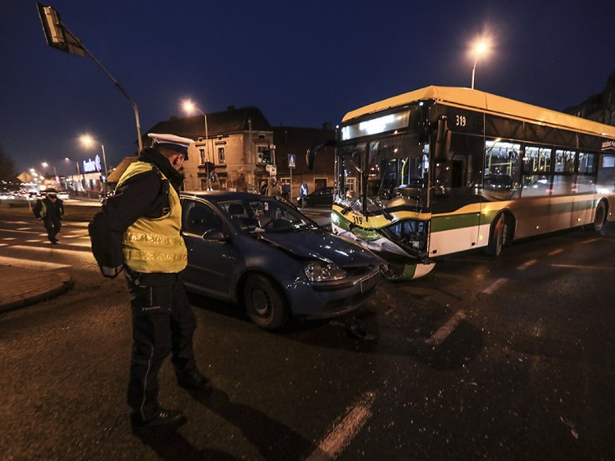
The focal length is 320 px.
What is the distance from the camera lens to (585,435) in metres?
2.21

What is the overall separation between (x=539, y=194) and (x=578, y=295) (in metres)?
4.18

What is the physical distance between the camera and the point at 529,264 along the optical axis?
672 centimetres

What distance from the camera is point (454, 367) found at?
121 inches

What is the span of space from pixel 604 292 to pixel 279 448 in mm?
5602

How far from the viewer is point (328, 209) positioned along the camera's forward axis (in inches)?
904

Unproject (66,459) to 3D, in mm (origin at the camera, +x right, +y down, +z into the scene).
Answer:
(-1551, 1476, 2150)

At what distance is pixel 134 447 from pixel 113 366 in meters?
1.30

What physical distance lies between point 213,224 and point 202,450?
2794 mm

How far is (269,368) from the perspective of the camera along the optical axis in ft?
10.4

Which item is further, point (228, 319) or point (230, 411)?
point (228, 319)

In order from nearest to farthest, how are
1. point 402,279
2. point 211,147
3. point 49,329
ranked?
point 49,329, point 402,279, point 211,147

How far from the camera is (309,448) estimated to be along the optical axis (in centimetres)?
217

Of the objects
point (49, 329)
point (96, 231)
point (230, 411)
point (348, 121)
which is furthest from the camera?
point (348, 121)

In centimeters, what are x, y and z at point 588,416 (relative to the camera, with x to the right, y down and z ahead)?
(214, 141, 239)

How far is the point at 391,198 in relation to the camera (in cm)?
633

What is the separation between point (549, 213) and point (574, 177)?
65.6 inches

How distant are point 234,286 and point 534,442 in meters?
3.23

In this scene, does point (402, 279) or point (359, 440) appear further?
point (402, 279)

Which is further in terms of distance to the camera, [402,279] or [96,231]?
[402,279]

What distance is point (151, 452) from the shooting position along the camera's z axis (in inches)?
86.0

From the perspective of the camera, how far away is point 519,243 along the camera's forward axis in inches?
354

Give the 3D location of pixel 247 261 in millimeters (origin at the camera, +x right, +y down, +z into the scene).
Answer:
(-710, 366, 3904)
